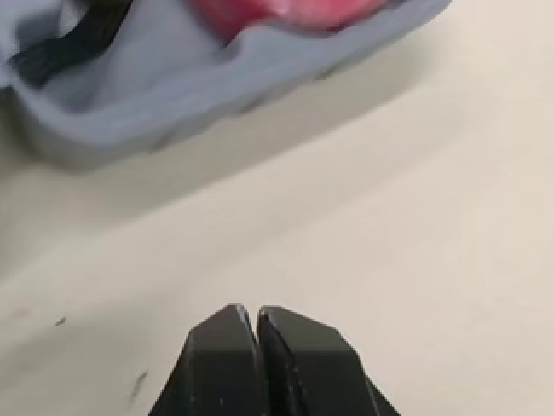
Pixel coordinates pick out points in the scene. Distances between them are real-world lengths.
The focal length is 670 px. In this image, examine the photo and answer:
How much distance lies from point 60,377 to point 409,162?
106mm

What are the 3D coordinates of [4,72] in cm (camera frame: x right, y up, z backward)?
(-5.2, 2.6, -12.4)

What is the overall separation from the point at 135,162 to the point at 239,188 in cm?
2.5

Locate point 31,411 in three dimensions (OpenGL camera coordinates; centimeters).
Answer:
(-4.6, -3.8, -11.8)

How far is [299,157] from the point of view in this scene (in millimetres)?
166

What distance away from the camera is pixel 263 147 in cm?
16.2

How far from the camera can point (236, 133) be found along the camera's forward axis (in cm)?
16.0

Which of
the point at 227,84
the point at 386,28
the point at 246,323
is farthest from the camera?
the point at 386,28

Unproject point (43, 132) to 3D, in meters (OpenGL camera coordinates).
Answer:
(-0.045, 0.015, -0.126)

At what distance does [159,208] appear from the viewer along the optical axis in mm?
144

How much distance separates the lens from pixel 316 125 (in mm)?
172

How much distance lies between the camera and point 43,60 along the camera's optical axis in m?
0.13

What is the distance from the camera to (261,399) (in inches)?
2.72

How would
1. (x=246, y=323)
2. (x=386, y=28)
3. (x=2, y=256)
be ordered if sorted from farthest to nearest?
1. (x=386, y=28)
2. (x=2, y=256)
3. (x=246, y=323)

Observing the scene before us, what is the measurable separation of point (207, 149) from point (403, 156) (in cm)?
5.6

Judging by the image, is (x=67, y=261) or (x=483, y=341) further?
(x=483, y=341)

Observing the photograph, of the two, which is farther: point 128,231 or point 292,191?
point 292,191

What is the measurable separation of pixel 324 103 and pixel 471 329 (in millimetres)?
69

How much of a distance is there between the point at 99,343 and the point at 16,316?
1.7cm

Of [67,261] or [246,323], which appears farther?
[67,261]

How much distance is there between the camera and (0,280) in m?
0.12

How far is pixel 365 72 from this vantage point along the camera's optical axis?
0.19 metres

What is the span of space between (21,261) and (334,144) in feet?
0.28
